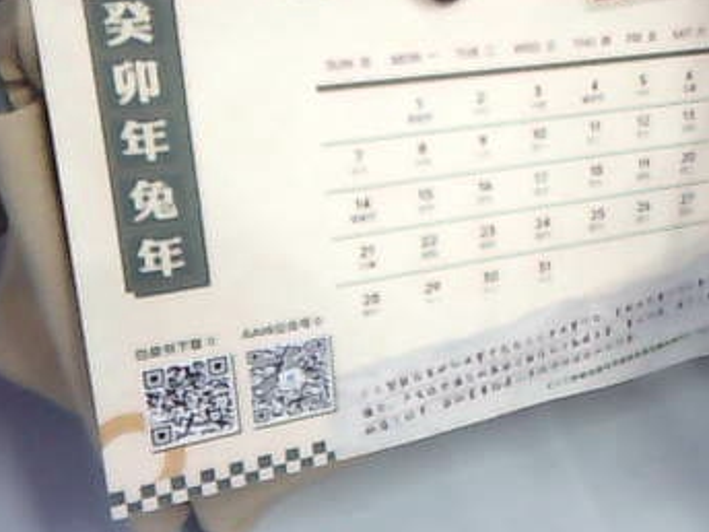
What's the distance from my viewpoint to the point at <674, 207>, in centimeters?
23

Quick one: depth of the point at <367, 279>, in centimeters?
21

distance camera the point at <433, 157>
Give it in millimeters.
200

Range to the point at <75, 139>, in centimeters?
18

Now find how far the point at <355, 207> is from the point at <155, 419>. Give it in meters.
0.06

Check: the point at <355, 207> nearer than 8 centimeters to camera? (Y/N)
N.

